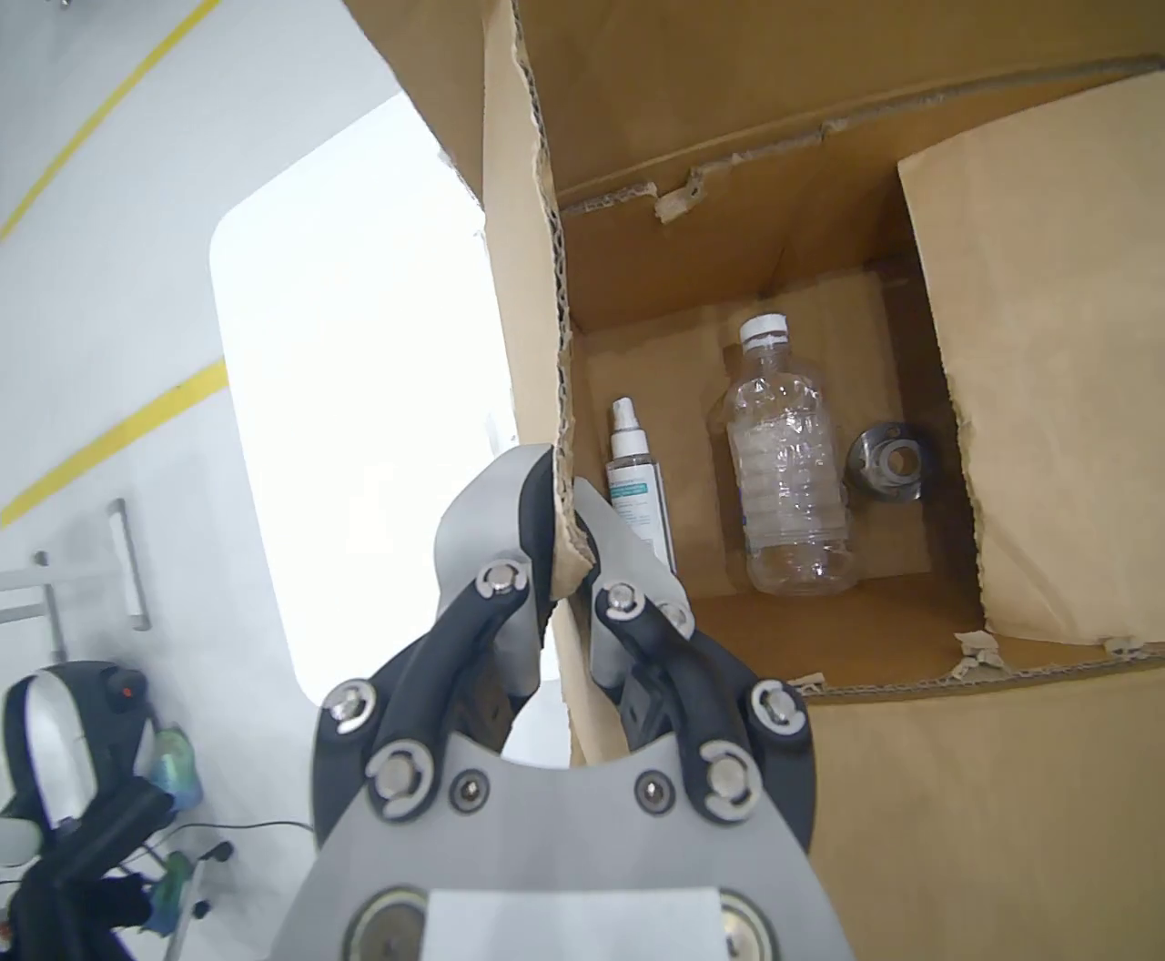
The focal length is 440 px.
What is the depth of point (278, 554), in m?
0.467
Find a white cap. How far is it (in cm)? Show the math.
Location: (629, 439)
Edge pixels: (622, 398), (631, 455)
Span in pixels = sqrt((631 - 622)^2 + (455 - 398)^2) = 58 px
Real span ≈ 4.4 cm
Depth = focal length * real span / span in pixels = 440 * 4.4 / 58 = 33.4 cm
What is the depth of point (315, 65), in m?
1.211
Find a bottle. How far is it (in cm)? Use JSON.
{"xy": [633, 475], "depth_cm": 31.0}
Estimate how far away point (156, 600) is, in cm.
141.7
